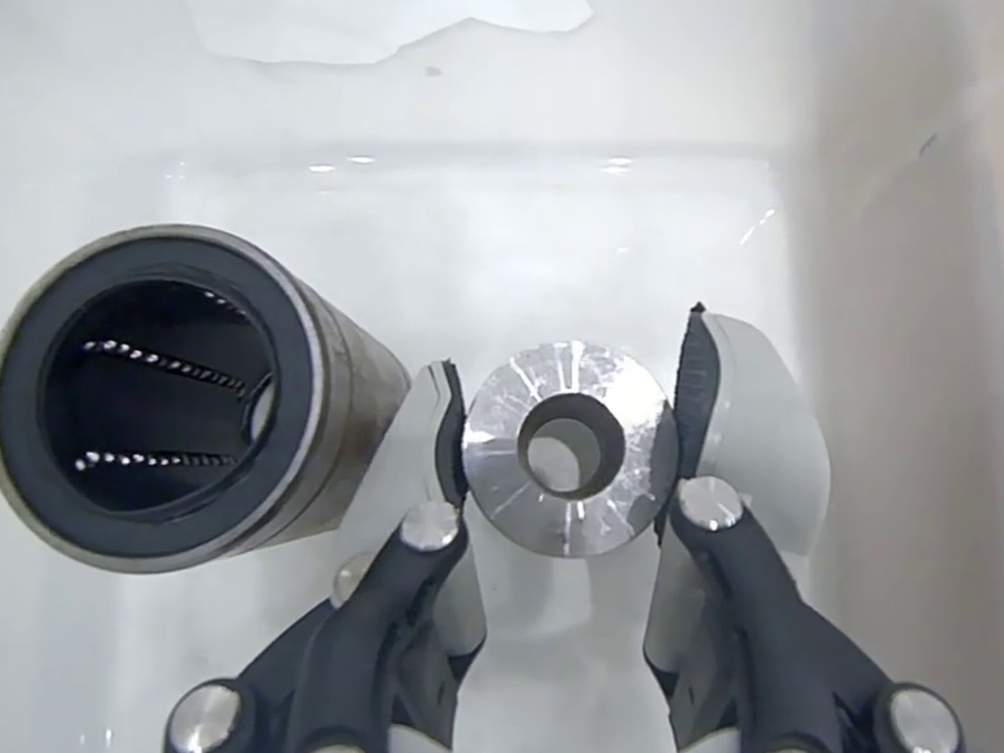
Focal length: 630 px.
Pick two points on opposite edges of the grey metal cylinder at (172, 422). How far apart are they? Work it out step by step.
True span ≈ 5.0 cm
Edge pixels: (100, 565), (260, 252)
Span in the image = √((260 − 100)² + (565 − 252)²) = 352 px
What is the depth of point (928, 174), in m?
0.114
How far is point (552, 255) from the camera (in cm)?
16.6
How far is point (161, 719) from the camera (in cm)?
14.2
